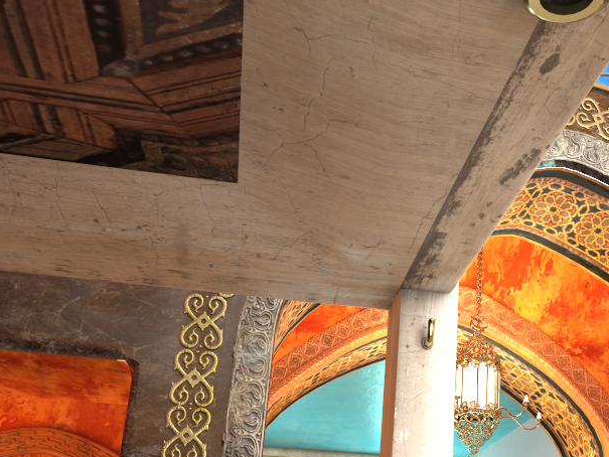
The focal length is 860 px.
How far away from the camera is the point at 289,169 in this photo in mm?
2533

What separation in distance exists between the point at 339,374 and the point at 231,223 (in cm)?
687

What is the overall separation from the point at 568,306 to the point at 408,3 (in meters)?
7.59

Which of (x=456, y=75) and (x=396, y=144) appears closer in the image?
(x=456, y=75)

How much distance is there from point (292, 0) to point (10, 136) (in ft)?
3.48

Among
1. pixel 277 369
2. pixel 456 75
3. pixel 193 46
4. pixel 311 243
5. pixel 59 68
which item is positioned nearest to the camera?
pixel 456 75

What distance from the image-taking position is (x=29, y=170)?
9.00ft

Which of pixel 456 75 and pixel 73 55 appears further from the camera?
pixel 73 55

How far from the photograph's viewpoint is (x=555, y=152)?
5.82m

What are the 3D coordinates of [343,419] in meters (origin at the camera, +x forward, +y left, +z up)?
(13.37, -0.64, -3.00)

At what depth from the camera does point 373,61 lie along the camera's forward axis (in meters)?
1.99

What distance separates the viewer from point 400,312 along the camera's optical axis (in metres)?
3.07

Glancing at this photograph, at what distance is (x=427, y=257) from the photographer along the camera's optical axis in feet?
9.31

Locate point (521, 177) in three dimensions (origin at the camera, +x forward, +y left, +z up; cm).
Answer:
(232, -59, 14)

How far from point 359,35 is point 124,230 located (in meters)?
1.26

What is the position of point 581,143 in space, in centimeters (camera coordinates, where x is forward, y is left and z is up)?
(587, -190, 60)

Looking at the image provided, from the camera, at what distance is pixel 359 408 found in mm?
12661

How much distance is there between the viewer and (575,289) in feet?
28.8

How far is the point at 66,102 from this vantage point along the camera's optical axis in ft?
7.90

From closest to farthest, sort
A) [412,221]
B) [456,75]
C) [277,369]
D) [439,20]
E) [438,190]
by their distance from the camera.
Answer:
[439,20], [456,75], [438,190], [412,221], [277,369]

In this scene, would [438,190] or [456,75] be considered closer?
[456,75]

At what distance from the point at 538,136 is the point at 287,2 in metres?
0.69

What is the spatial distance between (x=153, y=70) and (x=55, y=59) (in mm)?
227
